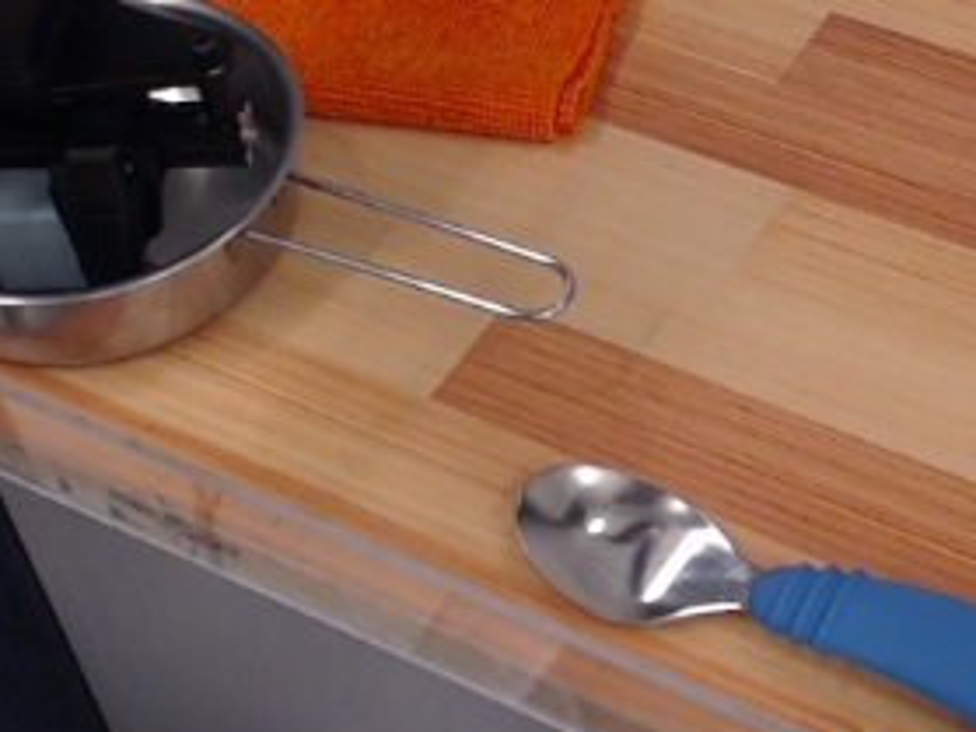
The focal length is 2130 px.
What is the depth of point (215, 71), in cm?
43.2
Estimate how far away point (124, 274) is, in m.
0.46
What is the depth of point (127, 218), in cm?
44.8
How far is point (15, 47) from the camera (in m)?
0.42
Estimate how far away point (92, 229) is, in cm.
45.1
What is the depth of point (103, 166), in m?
0.44
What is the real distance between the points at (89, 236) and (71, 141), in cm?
2.2
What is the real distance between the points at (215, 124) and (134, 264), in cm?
4.0
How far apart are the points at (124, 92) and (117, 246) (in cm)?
3.5
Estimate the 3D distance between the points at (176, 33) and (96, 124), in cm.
2.5
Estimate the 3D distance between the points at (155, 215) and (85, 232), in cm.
3.1
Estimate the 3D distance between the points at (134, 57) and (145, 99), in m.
0.02
